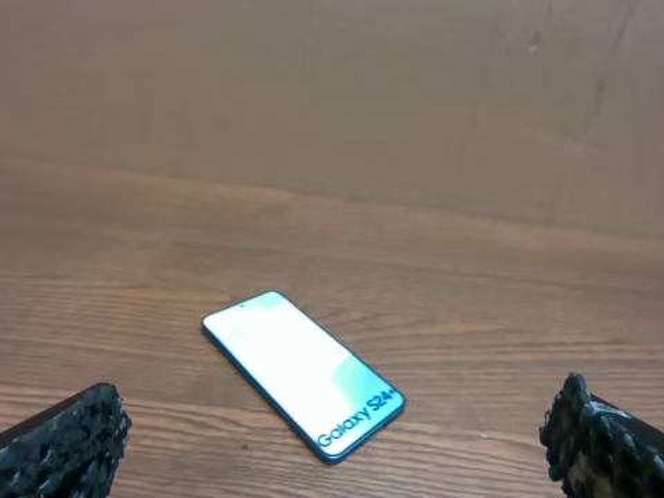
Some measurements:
### For the surface at [475, 307] and the tan cardboard panel seen at [314, 83], which is farther from the camera?
tan cardboard panel seen at [314, 83]

### For the surface at [329, 191] and the surface at [559, 388], which is farther from the camera?
surface at [329, 191]

### For the surface at [569, 317] and the surface at [650, 421], which is farther from the camera?
surface at [569, 317]

### For the surface at [173, 289] and the surface at [432, 57], which is farther from the camera?
surface at [432, 57]

### Kindly provide the distance between the tan cardboard panel seen at [314, 83] and the surface at [173, 289]. Answer in millimetres. Just the number.
315

